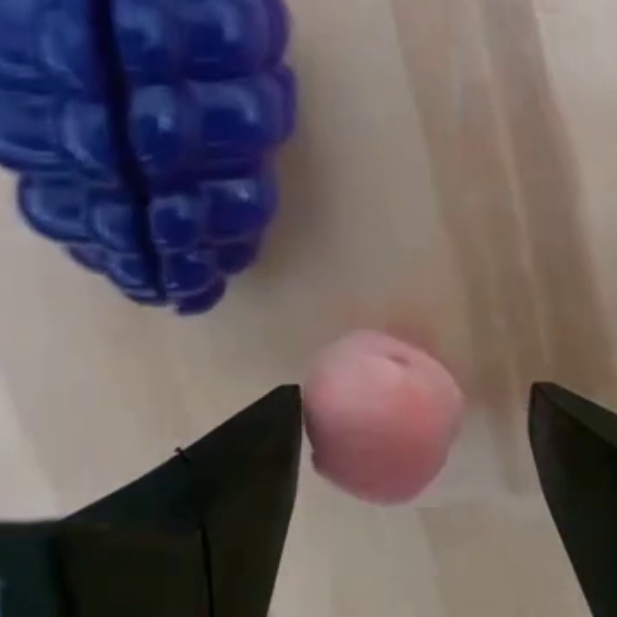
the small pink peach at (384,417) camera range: 10 centimeters
